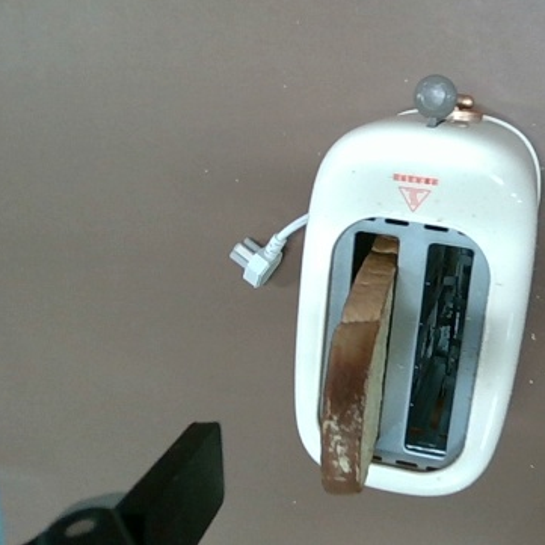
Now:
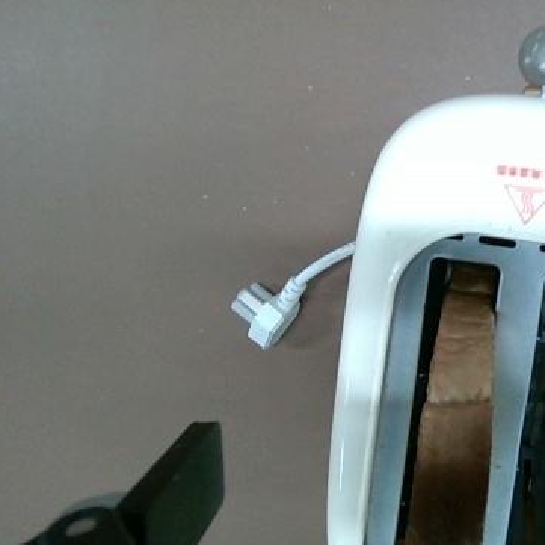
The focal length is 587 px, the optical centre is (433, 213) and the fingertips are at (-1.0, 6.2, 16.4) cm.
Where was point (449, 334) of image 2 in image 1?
[361, 281]
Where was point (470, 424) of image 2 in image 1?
[361, 334]
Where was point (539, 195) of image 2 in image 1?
[420, 193]
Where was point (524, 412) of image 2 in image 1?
[419, 329]
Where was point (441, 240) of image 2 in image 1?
[360, 221]
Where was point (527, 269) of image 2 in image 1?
[416, 240]
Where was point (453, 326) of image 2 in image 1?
[365, 276]
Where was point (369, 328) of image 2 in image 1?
[316, 276]
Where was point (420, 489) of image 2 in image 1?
[330, 368]
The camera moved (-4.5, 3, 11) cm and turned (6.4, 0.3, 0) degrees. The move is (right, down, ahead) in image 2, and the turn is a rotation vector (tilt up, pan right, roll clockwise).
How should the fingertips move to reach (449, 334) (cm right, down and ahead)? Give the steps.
Match in image 1: (361, 281)
Lens distortion: small
With the camera's turn undone = (361, 281) rotated by (-6.4, -0.3, 0) degrees = (356, 349)
Disparity in x = 356 - 449 = -93 px
Pixels from centre = 356 - 433 = -77 px
Depth = (focal length * move right - pixels from centre * move ahead) / disparity = (587 * (-4.5) - (-77) * 11) / (-93) = (-2641.5 - (-847)) / (-93) = -1794.5 / (-93) = 19.3 cm
Right of the camera = (x - centre x) * depth / focal length = (449 - 433) * 19.3 / 587 = 0.5 cm
Down from the camera = (y - centre y) * depth / focal length = (334 - 213) * 19.3 / 587 = 4.0 cm
From the fingertips = (right, down, depth) - fingertips = (0.5, 4.0, 19.3) - (-1.0, 6.2, 16.4) = (1.5, -2.2, 2.9) cm
Between the fingers? no
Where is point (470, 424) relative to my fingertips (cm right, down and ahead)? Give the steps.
Match in image 1: (361, 334)
Lens distortion: small
With the camera's turn undone = (361, 334) rotated by (-6.4, -0.3, 0) degrees = (356, 404)
Disparity in x = 356 - 470 = -114 px
Pixels from centre = 356 - 433 = -77 px
Depth = (focal length * move right - pixels from centre * move ahead) / disparity = (587 * (-4.5) - (-77) * 11) / (-114) = (-2641.5 - (-847)) / (-114) = -1794.5 / (-114) = 15.7 cm
Right of the camera = (x - centre x) * depth / focal length = (470 - 433) * 15.7 / 587 = 1.0 cm
Down from the camera = (y - centre y) * depth / focal length = (424 - 213) * 15.7 / 587 = 5.6 cm
From the fingertips = (right, down, depth) - fingertips = (1.0, 5.6, 15.7) - (-1.0, 6.2, 16.4) = (2.0, -0.6, -0.7) cm
Between the fingers? maybe
